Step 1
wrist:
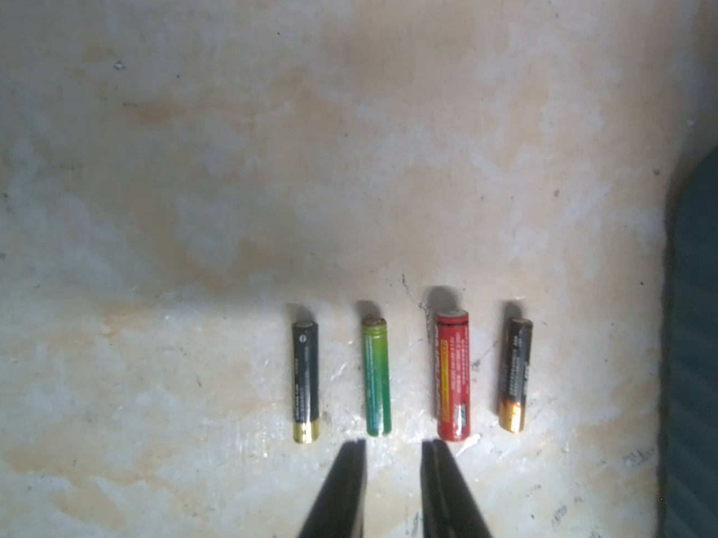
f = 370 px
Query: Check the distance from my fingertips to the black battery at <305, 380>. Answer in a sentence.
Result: That's about 0.058 m.
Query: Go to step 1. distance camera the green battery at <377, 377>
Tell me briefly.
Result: 0.143 m or so.
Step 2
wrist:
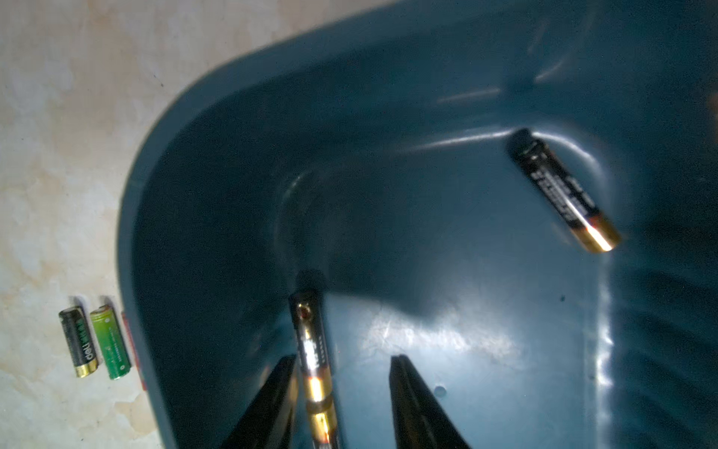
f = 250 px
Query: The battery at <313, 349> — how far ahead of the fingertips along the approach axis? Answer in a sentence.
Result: The battery at <313, 349> is 0.019 m ahead.
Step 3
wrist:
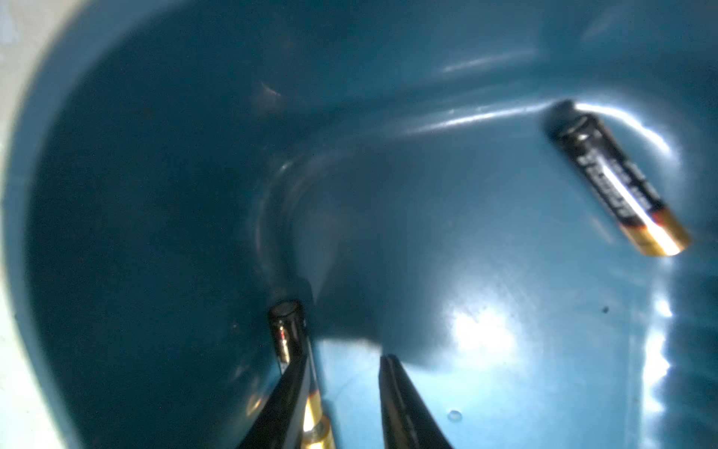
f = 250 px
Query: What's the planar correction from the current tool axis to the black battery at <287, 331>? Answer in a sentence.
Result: Slide 0.023 m left and 0.016 m up.
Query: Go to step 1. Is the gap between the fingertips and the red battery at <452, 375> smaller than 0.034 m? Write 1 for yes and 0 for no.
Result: 0
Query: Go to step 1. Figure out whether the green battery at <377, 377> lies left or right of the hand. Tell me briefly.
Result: Left for the green battery at <377, 377>.
